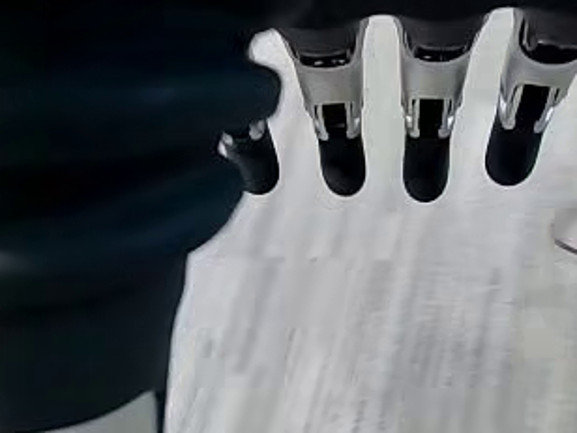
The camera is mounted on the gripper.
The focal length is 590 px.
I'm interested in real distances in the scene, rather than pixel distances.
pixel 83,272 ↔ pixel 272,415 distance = 69 cm
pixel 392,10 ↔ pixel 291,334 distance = 69 cm
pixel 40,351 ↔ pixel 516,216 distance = 69 cm
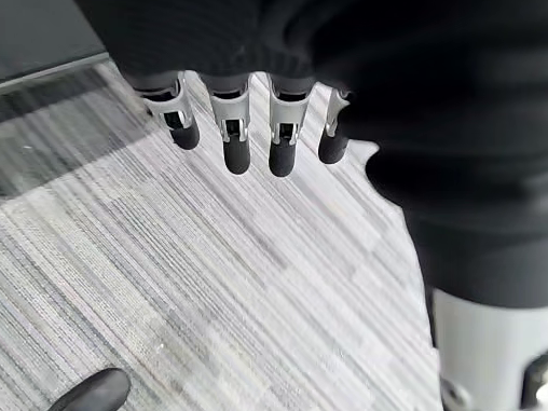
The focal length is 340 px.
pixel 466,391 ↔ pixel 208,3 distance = 10 cm
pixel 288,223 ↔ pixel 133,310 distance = 35 cm
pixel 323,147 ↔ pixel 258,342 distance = 53 cm
